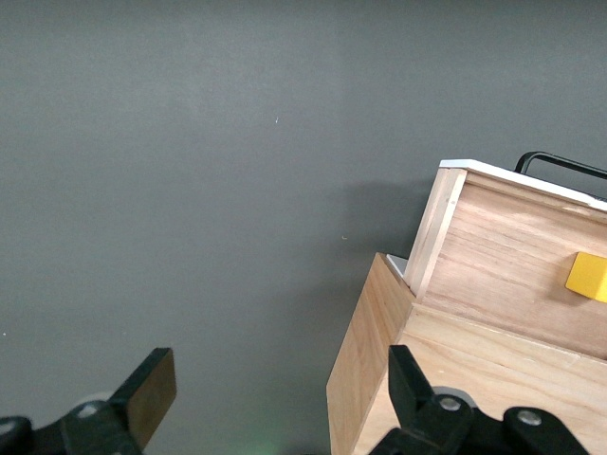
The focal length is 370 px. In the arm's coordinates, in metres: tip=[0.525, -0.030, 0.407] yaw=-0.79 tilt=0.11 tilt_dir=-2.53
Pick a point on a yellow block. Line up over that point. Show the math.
Yellow block: pixel (586, 280)
Going straight down, the gripper lands at: (304, 220)
Gap right in the picture ≈ 0.330 m
Gap up in the picture ≈ -0.049 m
Picture right, in the arm's axes = (cos(yaw), sin(yaw)) = (cos(-0.79), sin(-0.79)) = (0.704, -0.710)
Picture up, in the arm's axes = (-sin(yaw), cos(yaw)) = (0.710, 0.704)
Move = gap right × picture right + gap up × picture up = 0.330 × (0.704, -0.710) + (-0.049) × (0.710, 0.704) = (0.198, -0.269) m
Target = tip + move = (0.525, -0.030) + (0.198, -0.269) = (0.723, -0.299) m
Distance to move = √(0.198² + (-0.269)²) = 0.334 m
Lined up before the move (within 0.02 m)? 0.334 ≥ 0.02, so no
